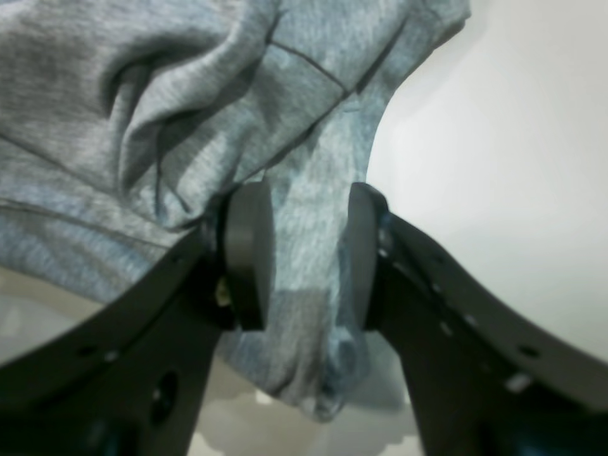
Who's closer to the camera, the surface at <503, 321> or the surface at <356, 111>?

the surface at <503, 321>

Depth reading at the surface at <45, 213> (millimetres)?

137 millimetres

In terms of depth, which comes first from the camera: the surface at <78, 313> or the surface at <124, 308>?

the surface at <124, 308>

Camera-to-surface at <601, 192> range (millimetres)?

141 millimetres

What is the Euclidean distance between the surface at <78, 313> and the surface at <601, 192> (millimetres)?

236 millimetres

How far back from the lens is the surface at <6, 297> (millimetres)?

166 millimetres

